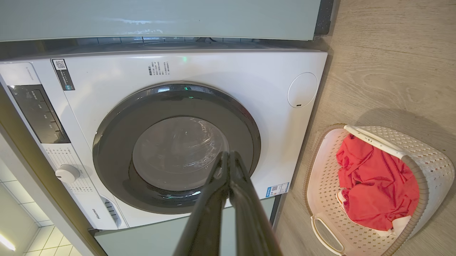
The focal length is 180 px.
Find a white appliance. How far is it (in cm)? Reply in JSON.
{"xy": [133, 110], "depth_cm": 41.9}
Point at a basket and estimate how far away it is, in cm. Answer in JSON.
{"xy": [360, 241], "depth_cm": 41.2}
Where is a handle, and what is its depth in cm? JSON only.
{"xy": [363, 134], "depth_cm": 33.1}
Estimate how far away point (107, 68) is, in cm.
39.9
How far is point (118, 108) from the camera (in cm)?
41.4
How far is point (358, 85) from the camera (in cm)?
47.3
